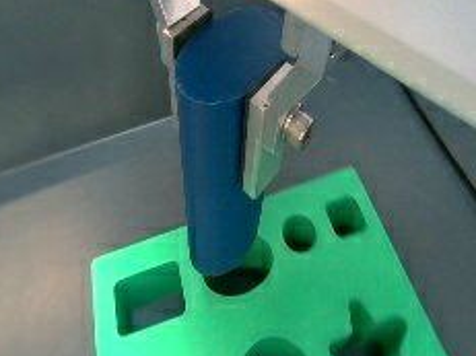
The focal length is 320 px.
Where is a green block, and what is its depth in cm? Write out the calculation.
Location: (330, 295)
Edge pixels: (95, 321), (427, 321)
Span in the image = 427 - 95 = 332 px
Real span ≈ 23.7 cm
Depth = focal length · real span / span in the image = 320 · 23.7 / 332 = 22.8 cm
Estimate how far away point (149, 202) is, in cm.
34.2
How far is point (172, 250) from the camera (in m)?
0.260
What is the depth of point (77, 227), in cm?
33.7
